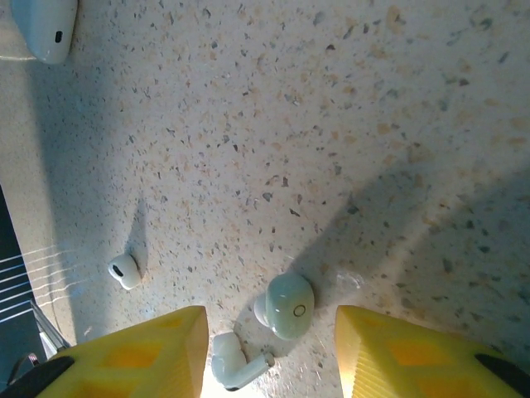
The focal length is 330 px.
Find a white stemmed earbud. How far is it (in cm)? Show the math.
Location: (124, 271)
Edges: (117, 257), (132, 288)
Size in the image = √((132 - 117)² + (288 - 257)²) = 34 px
Actual size ≈ 2.2 cm
Distance = focal length × actual size / size in the image = 330 × 2.2 / 34 = 21.4 cm
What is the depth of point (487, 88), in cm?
6.2
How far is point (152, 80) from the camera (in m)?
0.142
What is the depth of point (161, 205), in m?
0.163
